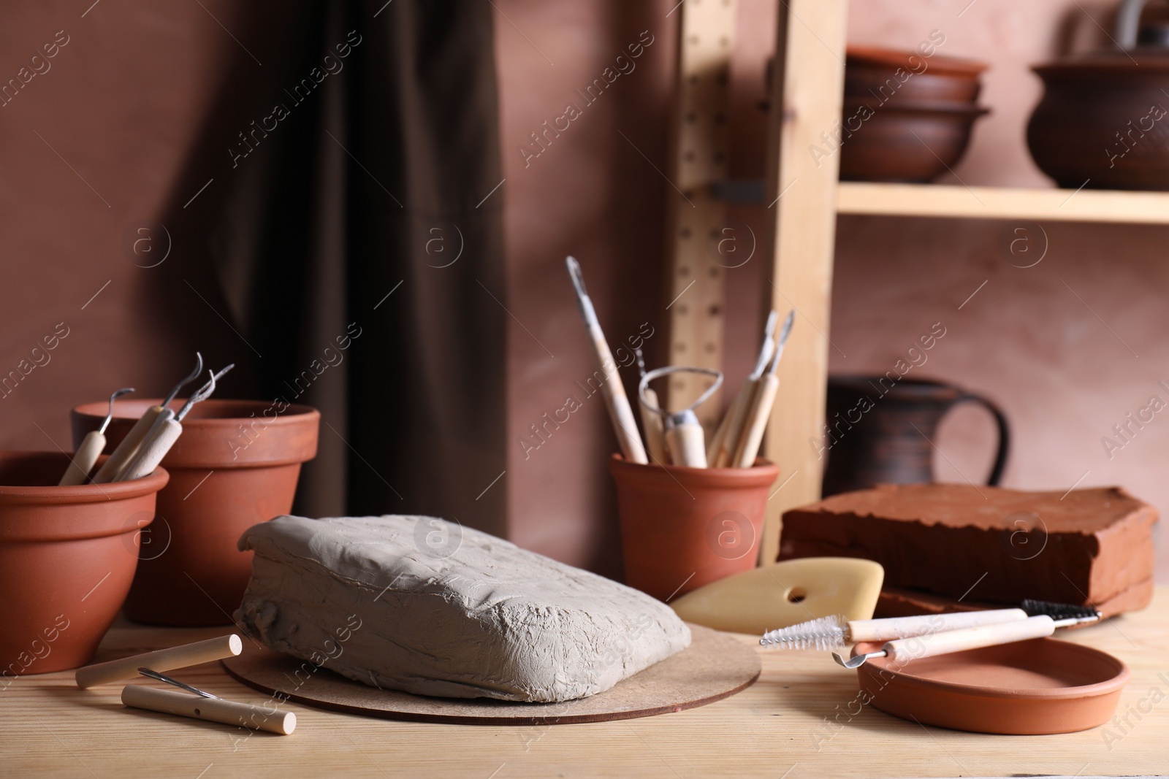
In this image, the depth of the block of gray clay near 446,609 is roughly 78.7 centimeters.
From where the picture was taken, the terracotta pot with tools near 210,501 is about 90.9 centimeters away.
The distance from the camera to the wooden handled tool near 964,640 is 81.4 centimeters.
The depth of the spot at pixel 1137,182 is 115.9 centimeters.
Weighing the clay modeling tool near 878,627 against the spot at pixel 872,60 for camera distance, the nearer is the clay modeling tool near 878,627.
Along the camera's viewing axis, the spot at pixel 254,359 is 115.8 centimeters out.
The distance from the camera to the spot at pixel 110,184 is 117.9 centimeters.
